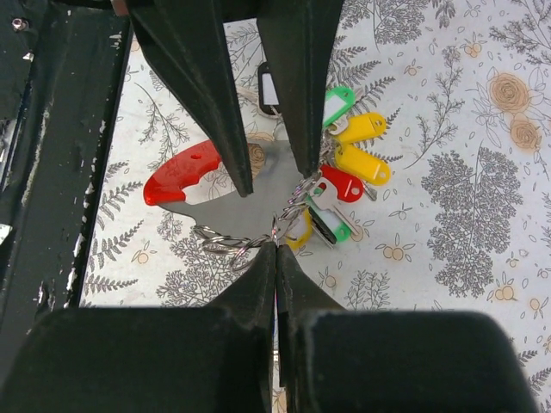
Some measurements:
Q1. Estimate how far from the lens the green tag seen at column 339, row 98 is. (Unit: centimetres) Just the number.
A1. 27.9

Q2. Depth to the yellow tag seen at column 355, row 161, please. (Unit: centimetres) Just the number.
A2. 26.8

Q3. From the image, estimate how long the yellow tag seen at column 355, row 161 really is. (Unit: centimetres) Just the number.
A3. 4.6

Q4. how far away is the silver key seen at column 325, row 201 from the camera in this shot
(Unit: centimetres) Just the number.
A4. 24.3

